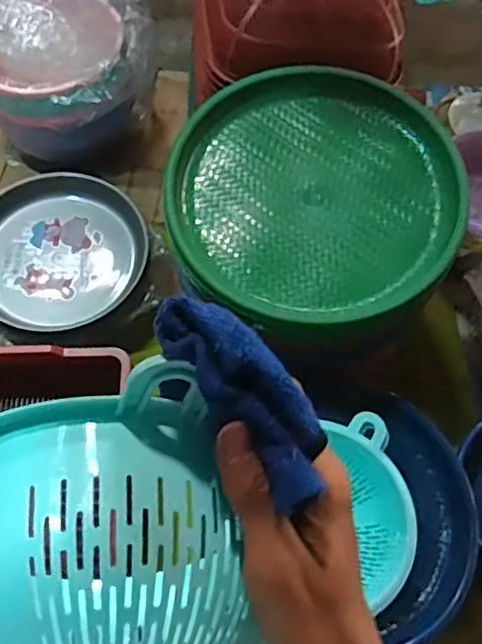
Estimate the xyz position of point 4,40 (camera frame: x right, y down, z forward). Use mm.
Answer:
(-394, -469, 1003)

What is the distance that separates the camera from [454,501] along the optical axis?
0.829m

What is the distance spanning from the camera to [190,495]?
0.287m

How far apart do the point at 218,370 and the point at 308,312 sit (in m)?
0.504

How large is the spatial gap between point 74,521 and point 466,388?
0.935 m

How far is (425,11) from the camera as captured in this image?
2109 mm

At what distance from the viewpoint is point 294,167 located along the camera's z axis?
2.783ft

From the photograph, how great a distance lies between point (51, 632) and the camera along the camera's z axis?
0.832 ft

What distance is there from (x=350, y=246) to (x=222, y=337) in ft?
1.875

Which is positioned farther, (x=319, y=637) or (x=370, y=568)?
(x=370, y=568)

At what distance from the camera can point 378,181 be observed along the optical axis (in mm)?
839

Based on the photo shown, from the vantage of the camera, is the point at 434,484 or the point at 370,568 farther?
the point at 434,484

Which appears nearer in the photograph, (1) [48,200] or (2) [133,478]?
(2) [133,478]

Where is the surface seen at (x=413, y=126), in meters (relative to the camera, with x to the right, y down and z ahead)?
(0.241, -0.274, 0.860)

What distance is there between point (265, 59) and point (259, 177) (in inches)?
8.59

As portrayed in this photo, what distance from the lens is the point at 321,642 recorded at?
27.5 centimetres

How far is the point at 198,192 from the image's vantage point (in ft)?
2.720

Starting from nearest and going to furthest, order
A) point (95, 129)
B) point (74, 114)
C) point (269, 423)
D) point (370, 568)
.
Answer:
1. point (269, 423)
2. point (370, 568)
3. point (74, 114)
4. point (95, 129)

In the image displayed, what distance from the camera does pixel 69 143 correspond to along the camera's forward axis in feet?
4.022

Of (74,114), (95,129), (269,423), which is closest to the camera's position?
(269,423)

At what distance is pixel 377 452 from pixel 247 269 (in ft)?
0.909

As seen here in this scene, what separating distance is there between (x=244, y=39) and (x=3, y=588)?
84.9cm

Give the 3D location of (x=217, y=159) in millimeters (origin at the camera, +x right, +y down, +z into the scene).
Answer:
(-33, -226, 848)
